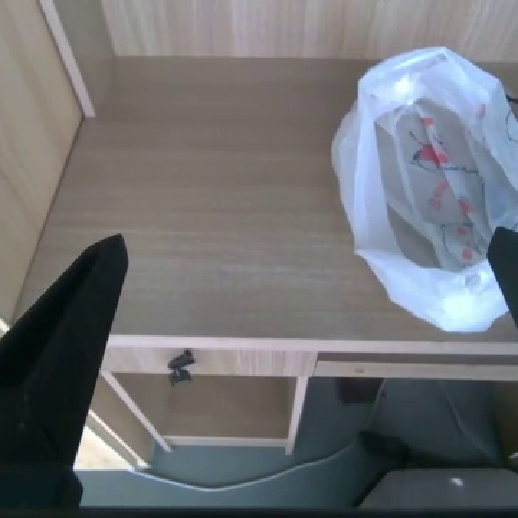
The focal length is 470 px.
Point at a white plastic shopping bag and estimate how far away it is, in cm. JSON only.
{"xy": [442, 173], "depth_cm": 57.5}
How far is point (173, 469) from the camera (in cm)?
103.7
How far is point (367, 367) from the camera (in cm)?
56.6
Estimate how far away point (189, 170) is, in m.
0.581
